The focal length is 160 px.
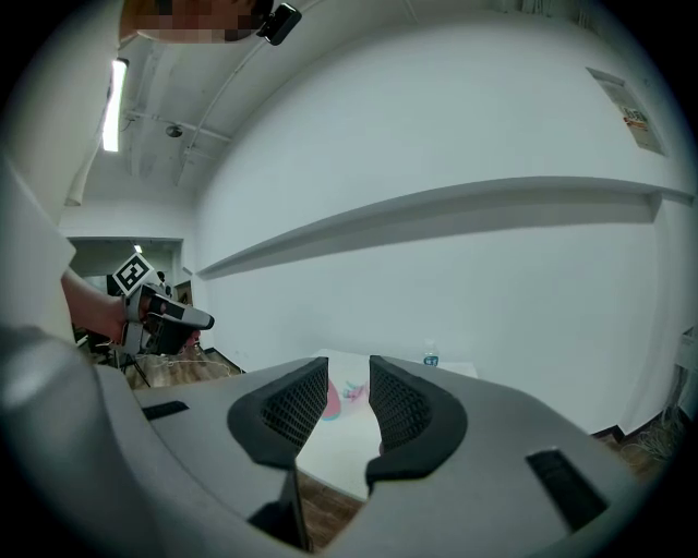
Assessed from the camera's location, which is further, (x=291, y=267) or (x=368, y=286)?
(x=291, y=267)

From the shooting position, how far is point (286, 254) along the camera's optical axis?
3.920 feet

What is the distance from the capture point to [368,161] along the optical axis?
666mm

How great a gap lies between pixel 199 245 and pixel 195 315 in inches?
114.93

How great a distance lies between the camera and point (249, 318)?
1591mm

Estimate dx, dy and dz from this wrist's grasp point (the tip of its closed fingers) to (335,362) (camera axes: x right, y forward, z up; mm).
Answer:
(-48, 681, -384)

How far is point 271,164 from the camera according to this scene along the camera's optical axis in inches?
40.69

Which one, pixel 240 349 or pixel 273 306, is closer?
pixel 273 306

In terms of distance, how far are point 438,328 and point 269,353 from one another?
146.5 centimetres

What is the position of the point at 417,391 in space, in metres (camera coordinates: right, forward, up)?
(0.033, 0.063, -0.053)

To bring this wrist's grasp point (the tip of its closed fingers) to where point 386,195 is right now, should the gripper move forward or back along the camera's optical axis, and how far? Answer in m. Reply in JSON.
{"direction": "forward", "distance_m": 0.529}

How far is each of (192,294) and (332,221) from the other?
11.000 ft

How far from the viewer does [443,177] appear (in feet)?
1.696

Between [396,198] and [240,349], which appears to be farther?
[240,349]

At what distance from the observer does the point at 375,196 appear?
2.163ft

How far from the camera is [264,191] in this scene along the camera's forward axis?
1.072 meters

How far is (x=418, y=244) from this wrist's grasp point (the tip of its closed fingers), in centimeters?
73.8

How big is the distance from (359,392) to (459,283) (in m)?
0.607

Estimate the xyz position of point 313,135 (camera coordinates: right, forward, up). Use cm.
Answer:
(-19.9, 81.9, 86.3)

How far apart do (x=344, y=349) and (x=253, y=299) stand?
1069mm

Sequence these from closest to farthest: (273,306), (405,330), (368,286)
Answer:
1. (405,330)
2. (368,286)
3. (273,306)

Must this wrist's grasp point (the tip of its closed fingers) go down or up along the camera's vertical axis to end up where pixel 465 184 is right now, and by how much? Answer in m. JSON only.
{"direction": "up", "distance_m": 0.394}

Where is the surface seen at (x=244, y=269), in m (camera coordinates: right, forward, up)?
(-1.055, 1.567, 0.074)

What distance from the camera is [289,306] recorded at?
1.208m

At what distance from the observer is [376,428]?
1.214ft

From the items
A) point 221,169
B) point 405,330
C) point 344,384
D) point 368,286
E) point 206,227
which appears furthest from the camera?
point 206,227

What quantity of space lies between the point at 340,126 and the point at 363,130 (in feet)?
0.531
